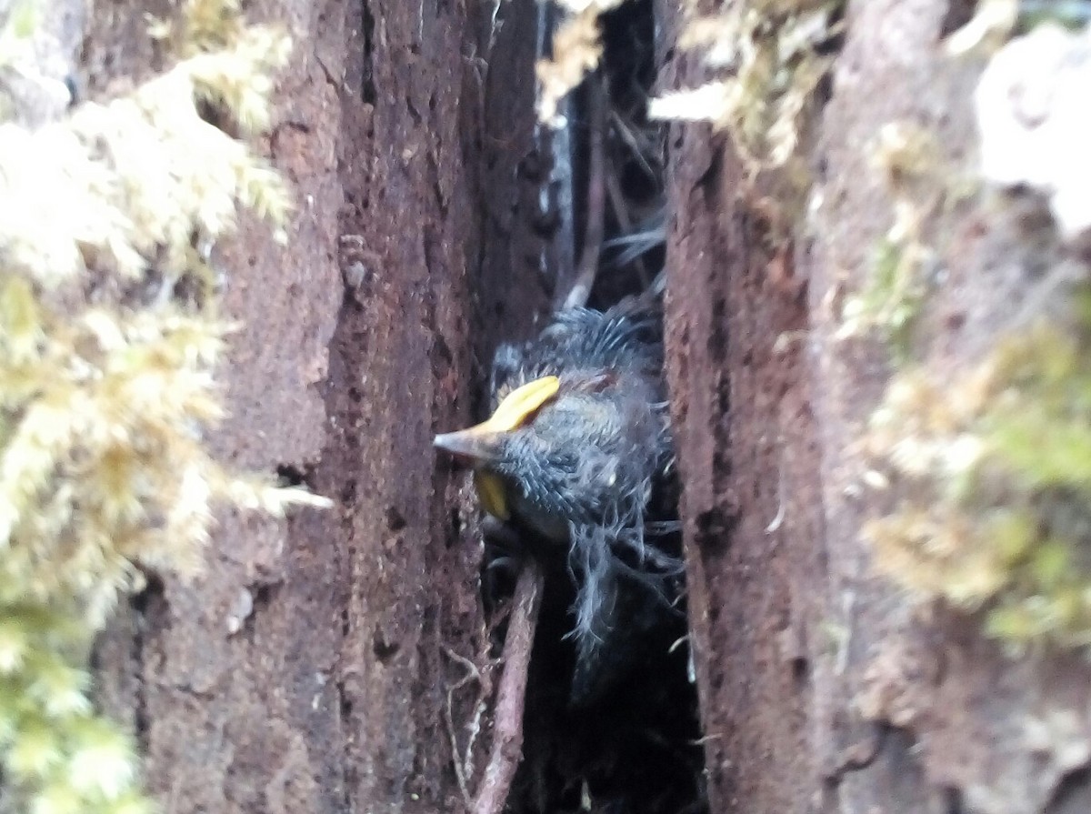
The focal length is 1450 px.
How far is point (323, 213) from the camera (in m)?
0.159
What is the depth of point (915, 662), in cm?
12.9
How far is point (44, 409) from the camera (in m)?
0.136
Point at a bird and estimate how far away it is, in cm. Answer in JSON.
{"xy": [585, 473], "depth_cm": 18.9}
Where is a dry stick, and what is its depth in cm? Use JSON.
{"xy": [591, 200], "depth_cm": 22.5}
